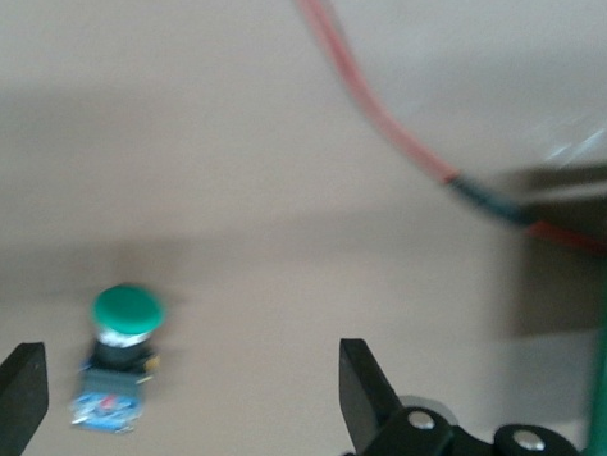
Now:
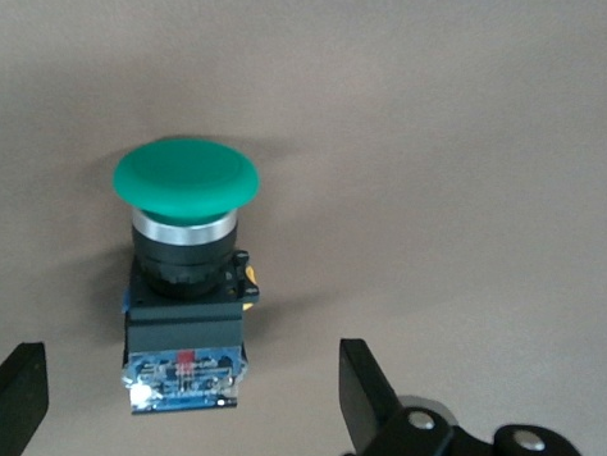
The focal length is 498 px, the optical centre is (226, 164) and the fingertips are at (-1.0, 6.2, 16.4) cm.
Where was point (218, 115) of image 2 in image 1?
[153, 276]
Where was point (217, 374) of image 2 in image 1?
[125, 411]
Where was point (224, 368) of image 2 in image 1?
[130, 408]
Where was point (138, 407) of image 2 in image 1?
[77, 421]
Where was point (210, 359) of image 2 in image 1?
[123, 402]
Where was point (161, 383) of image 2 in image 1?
[95, 410]
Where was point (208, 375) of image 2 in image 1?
[120, 411]
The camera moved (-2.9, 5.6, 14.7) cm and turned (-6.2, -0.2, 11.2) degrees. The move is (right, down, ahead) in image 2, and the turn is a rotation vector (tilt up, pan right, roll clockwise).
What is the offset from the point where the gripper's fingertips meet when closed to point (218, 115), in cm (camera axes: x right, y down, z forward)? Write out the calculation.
Match in image 1: (153, 276)
Lens distortion: small
With the camera's turn undone = (153, 276) rotated by (6.2, 0.2, -11.2) degrees = (174, 232)
Shift in y = 232 - 115 = 117 px
Pixels from centre = 232 - 164 = 68 px
Depth = (focal length × move down - pixels from centre × move ahead) / shift = (498 × 5.6 - 68 × 14.7) / 117 = (2788.8 - 999.6) / 117 = 1789.2 / 117 = 15.3 cm
Right of the camera = (x - centre x) × depth / focal length = (218 - 226) × 15.3 / 498 = -0.2 cm
Down from the camera = (y - centre y) × depth / focal length = (115 - 164) × 15.3 / 498 = -1.5 cm
From the fingertips = (right, down, depth) - fingertips = (-0.2, -1.5, 15.3) - (-1.0, 6.2, 16.4) = (0.8, -7.7, -1.1) cm
Is that point where the fingertips would close? no
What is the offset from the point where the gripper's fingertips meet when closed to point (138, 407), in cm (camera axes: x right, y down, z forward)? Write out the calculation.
Match in image 1: (77, 421)
Lens distortion: small, but the shift is too small to rely on once the turn is undone
Depth by eye ≈ 14.8 cm
Right of the camera = (x - centre x) × depth / focal length = (138 - 226) × 14.8 / 498 = -2.6 cm
Down from the camera = (y - centre y) × depth / focal length = (407 - 164) × 14.8 / 498 = 7.2 cm
From the fingertips = (right, down, depth) - fingertips = (-2.6, 7.2, 14.8) - (-1.0, 6.2, 16.4) = (-1.6, 1.0, -1.6) cm
Is that point where the fingertips would close? yes
